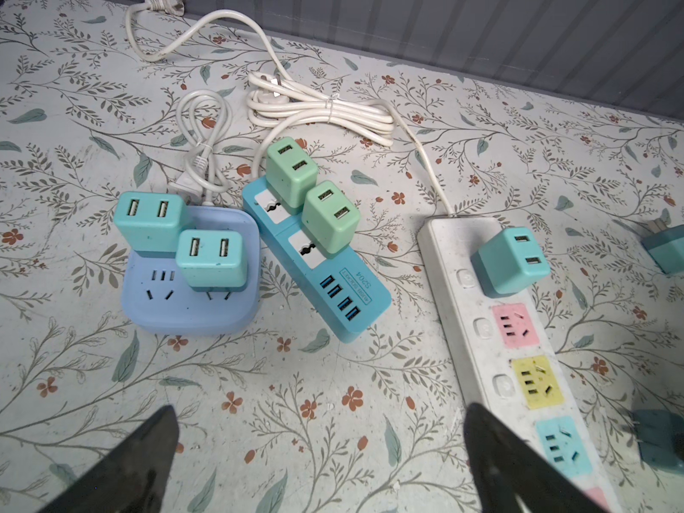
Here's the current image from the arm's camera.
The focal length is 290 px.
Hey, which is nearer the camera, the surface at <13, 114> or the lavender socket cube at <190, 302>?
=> From the camera's viewpoint, the closer of the surface at <13, 114> and the lavender socket cube at <190, 302> is the lavender socket cube at <190, 302>.
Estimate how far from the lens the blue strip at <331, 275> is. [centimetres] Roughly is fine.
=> The distance between the lens and the blue strip at <331, 275> is 24 centimetres.
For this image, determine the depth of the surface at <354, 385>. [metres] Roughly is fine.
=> The distance between the lens and the surface at <354, 385> is 0.24 metres.
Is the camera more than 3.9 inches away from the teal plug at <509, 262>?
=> yes
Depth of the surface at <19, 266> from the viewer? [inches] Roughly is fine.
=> The depth of the surface at <19, 266> is 8 inches.
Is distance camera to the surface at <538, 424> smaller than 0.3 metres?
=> yes
